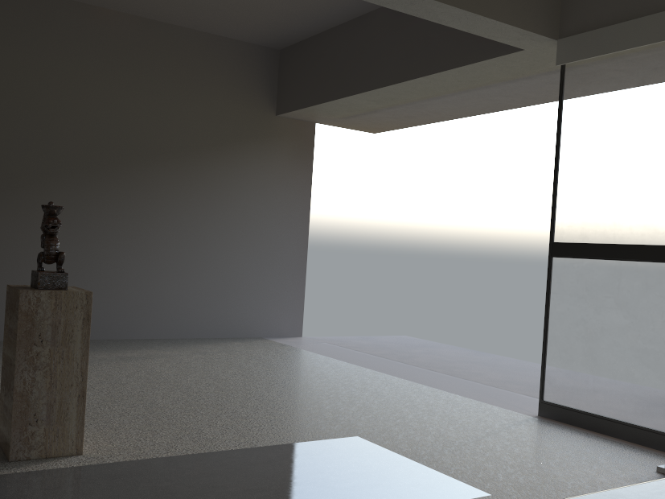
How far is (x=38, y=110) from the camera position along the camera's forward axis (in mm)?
6202

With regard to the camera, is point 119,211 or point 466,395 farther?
point 119,211

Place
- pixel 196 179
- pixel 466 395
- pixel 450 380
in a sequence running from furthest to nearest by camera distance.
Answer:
pixel 196 179
pixel 450 380
pixel 466 395

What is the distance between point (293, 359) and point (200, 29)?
10.9 ft

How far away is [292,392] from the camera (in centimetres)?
467

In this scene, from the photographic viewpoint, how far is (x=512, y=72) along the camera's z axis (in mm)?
5143

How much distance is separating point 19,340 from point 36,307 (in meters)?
0.14

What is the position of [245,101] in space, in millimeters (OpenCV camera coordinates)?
(-881, -1504, 7259)

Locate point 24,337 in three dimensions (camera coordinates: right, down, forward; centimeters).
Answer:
(-125, 36, 291)

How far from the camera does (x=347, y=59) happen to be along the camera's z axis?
6.35 meters

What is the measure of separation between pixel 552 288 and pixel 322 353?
245 cm

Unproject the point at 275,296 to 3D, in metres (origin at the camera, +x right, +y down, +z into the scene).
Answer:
(-0.60, 0.50, 7.51)

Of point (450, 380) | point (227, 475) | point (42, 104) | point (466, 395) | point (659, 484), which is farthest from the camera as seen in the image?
point (42, 104)

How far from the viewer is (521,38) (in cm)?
436

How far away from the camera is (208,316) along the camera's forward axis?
23.3 feet

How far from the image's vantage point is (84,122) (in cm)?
642

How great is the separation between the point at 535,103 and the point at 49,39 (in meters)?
4.23

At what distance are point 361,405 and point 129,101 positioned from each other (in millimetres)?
3822

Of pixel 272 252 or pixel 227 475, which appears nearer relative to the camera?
pixel 227 475

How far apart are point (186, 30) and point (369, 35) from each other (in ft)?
6.31

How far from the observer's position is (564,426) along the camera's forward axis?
4.15 meters

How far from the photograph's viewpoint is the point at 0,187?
19.9ft

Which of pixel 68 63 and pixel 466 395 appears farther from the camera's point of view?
pixel 68 63
